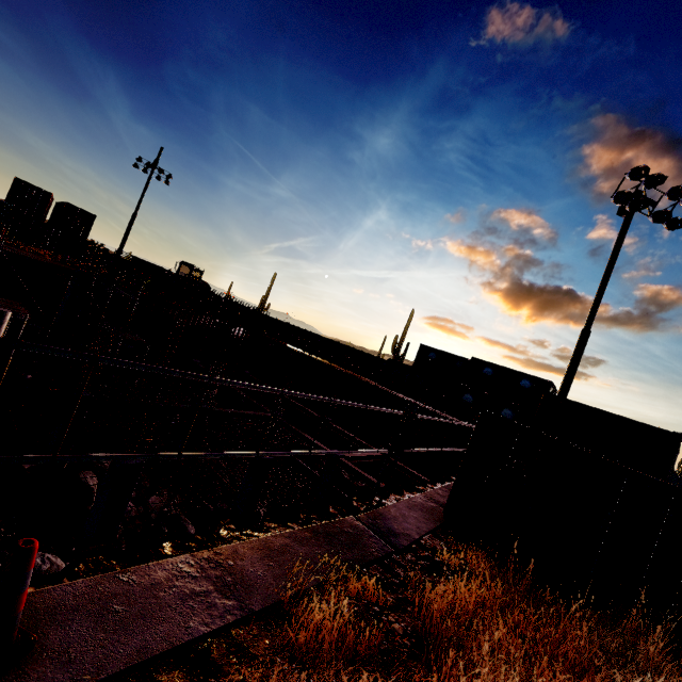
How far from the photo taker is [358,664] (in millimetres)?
2068

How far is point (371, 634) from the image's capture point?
2279 millimetres

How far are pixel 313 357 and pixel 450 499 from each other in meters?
29.2

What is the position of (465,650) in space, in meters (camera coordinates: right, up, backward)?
(0.84, -2.09, -2.30)

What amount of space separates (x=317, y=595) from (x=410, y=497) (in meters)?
3.06

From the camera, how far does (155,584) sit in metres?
2.06

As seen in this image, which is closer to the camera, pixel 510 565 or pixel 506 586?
pixel 506 586

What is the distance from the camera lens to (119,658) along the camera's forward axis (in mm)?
1605

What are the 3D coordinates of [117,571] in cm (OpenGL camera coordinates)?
(-134, -139, -205)

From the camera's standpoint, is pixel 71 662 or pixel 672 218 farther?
pixel 672 218

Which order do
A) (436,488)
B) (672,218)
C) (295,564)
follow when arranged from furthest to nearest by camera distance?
(672,218), (436,488), (295,564)

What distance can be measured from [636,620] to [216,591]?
15.0 feet

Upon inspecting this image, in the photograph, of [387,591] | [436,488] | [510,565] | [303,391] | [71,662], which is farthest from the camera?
[303,391]

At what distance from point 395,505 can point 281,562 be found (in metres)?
2.41

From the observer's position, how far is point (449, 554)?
3805 mm

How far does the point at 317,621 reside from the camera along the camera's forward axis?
86.5 inches

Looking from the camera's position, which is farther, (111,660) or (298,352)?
(298,352)

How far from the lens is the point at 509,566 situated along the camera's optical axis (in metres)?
3.80

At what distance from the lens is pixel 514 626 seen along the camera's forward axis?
296 centimetres

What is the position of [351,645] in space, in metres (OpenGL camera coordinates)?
(0.06, -1.88, -2.10)

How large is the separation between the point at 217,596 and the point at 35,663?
35.4 inches

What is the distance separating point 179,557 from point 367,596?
149cm

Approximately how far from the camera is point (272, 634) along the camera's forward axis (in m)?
2.04
